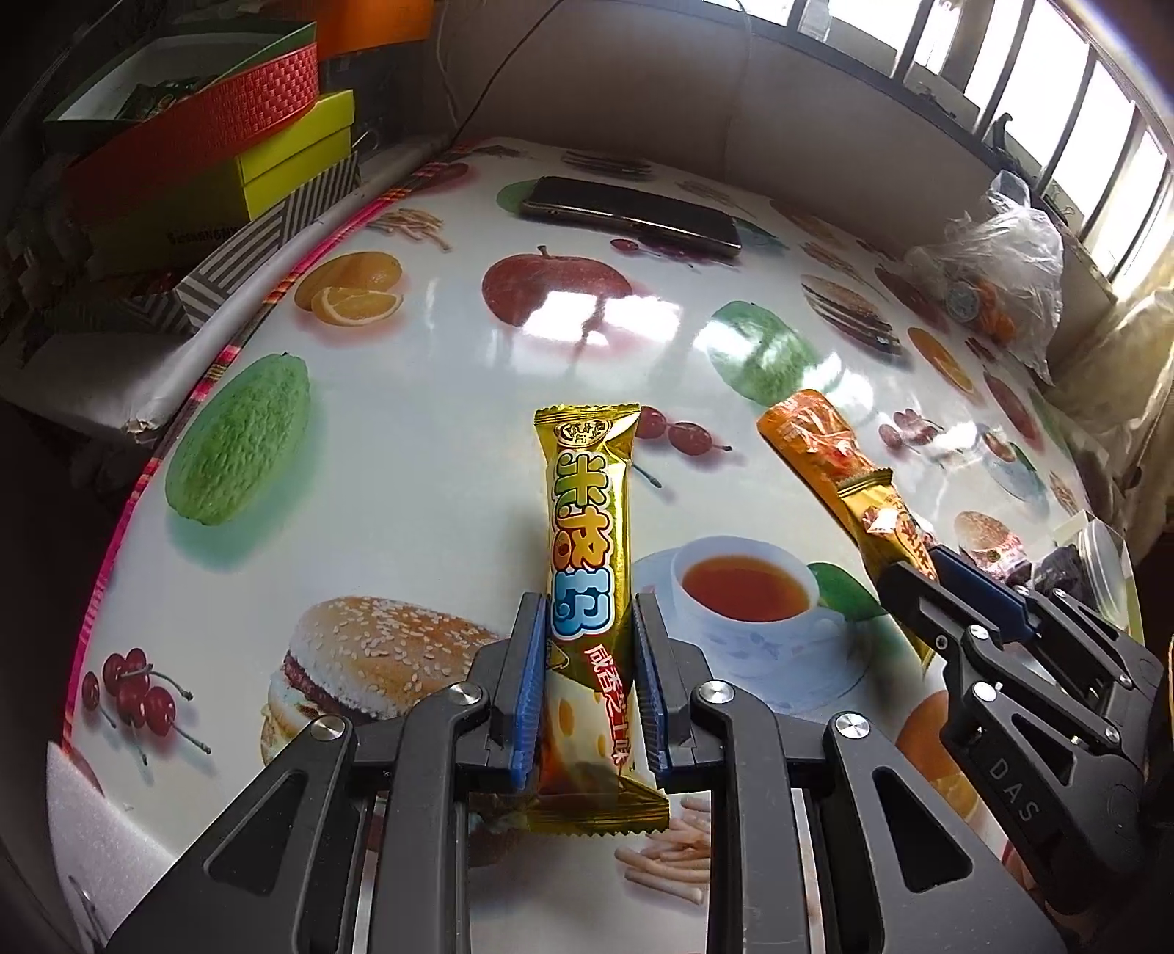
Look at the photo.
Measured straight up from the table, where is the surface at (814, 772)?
about 7.1 cm

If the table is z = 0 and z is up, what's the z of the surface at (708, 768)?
about 6.8 cm

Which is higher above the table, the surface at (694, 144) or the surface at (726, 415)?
the surface at (694, 144)

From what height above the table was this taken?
about 14.2 cm

